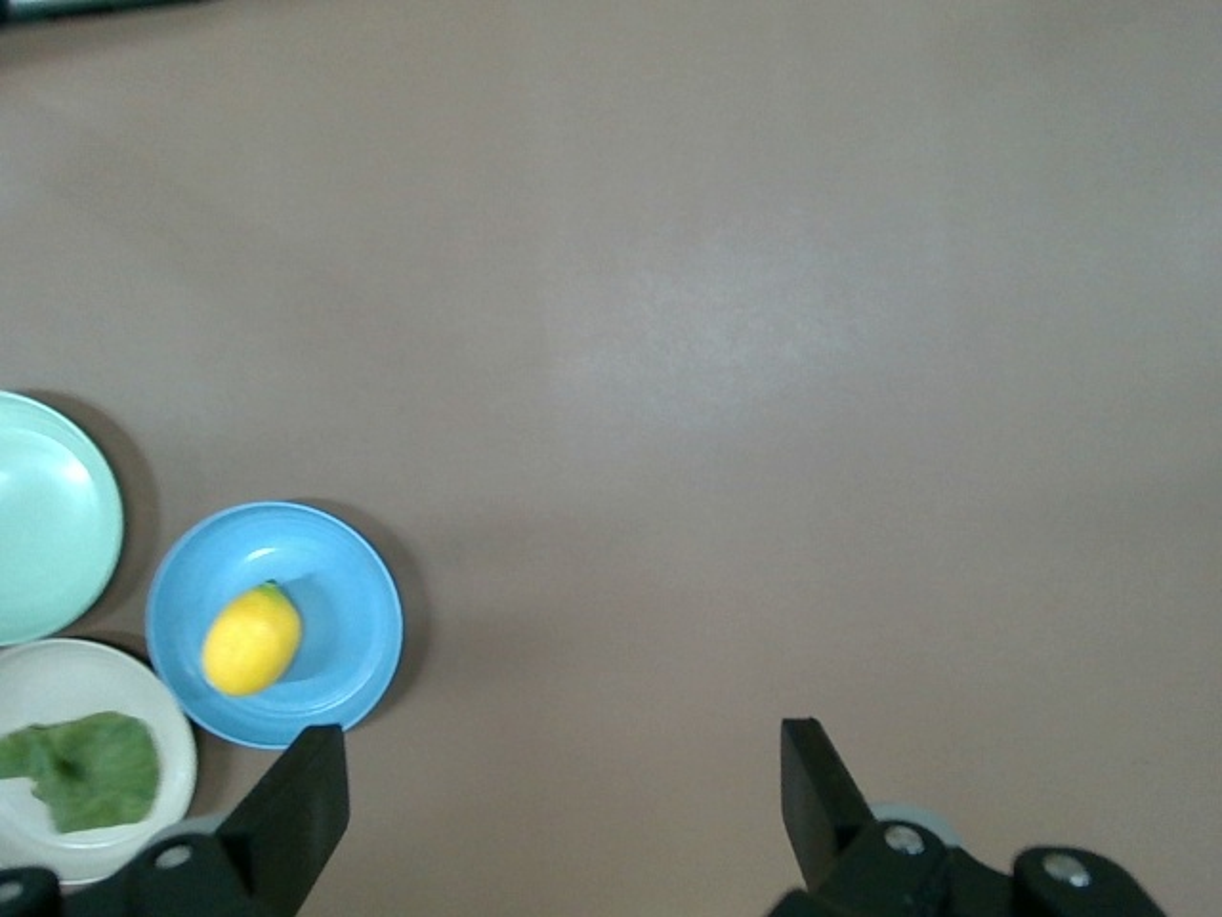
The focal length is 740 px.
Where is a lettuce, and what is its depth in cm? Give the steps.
Position in the image: (84, 772)
Edge pixels: (72, 720), (89, 829)
Size in pixels = √((89 - 72)² + (829 - 720)²) = 110 px
Actual size ≈ 9.2 cm
Distance = focal length × actual size / size in pixels = 740 × 9.2 / 110 = 61.9 cm
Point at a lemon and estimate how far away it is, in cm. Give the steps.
Position in the image: (247, 640)
Edge pixels: (221, 611), (283, 673)
Size in pixels = √((283 - 221)² + (673 - 611)²) = 88 px
Actual size ≈ 6.7 cm
Distance = focal length × actual size / size in pixels = 740 × 6.7 / 88 = 56.3 cm
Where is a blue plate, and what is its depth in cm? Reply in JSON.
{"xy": [359, 621], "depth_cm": 59.9}
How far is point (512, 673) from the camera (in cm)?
61.0
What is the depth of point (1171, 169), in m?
0.590
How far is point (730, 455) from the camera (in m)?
0.600
